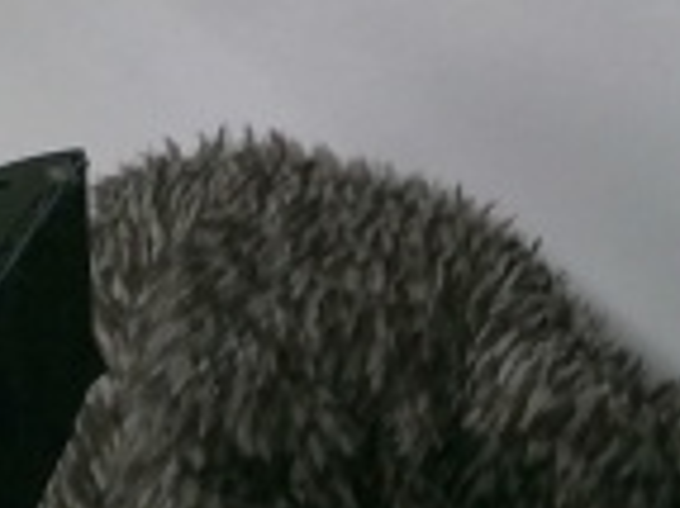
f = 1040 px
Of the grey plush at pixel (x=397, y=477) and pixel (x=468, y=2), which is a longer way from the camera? pixel (x=468, y=2)
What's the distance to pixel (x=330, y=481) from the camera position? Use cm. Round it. 12 centimetres
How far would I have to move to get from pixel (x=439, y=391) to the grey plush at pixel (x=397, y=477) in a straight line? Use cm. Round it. 1 centimetre
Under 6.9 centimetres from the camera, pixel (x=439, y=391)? no
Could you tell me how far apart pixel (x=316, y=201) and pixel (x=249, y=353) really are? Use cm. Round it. 2 centimetres
